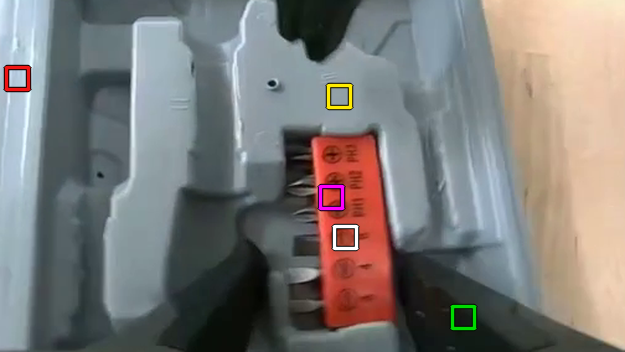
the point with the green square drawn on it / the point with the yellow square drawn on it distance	5.7 cm.
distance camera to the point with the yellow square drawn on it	10.0 cm.
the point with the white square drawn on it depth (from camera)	9.3 cm.
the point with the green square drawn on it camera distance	7.3 cm.
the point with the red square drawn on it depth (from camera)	8.6 cm.
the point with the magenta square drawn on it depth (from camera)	9.4 cm.
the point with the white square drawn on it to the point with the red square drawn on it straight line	8.2 cm.
